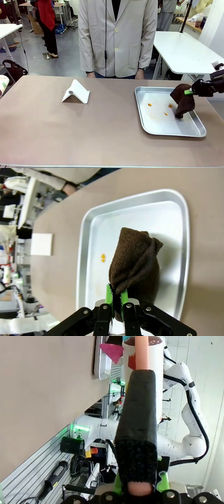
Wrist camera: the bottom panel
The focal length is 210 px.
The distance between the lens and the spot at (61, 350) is 51.3 centimeters.
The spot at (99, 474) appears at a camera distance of 158.9 centimeters.
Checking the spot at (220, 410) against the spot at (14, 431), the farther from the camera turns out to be the spot at (220, 410).
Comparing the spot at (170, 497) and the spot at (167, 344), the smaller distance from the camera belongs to the spot at (170, 497).
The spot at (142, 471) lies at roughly 9.8 centimeters from the camera.
